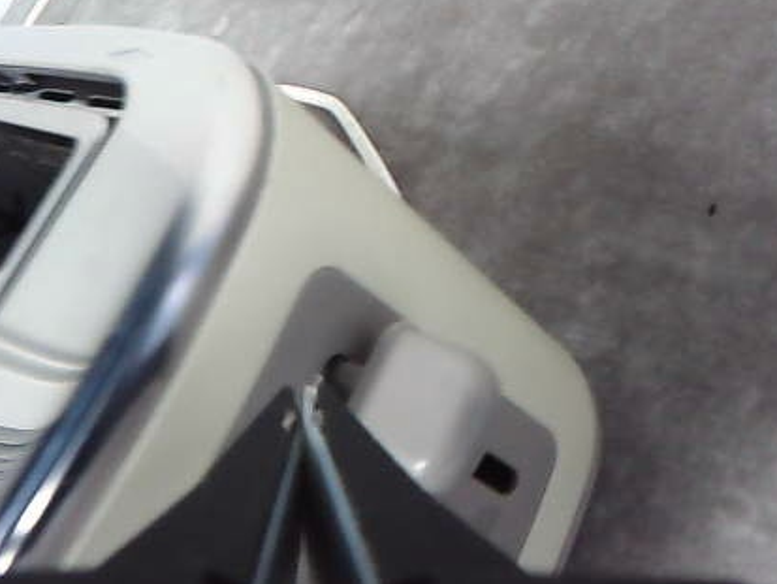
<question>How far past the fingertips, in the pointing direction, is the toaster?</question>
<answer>approximately 3.9 centimeters</answer>
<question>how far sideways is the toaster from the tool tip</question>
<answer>3.2 centimeters to the left</answer>
